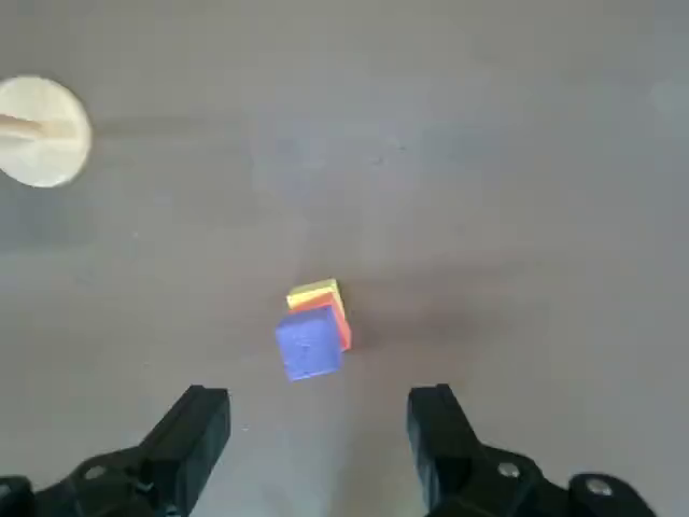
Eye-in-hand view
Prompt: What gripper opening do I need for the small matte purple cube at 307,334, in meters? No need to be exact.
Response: 0.06 m

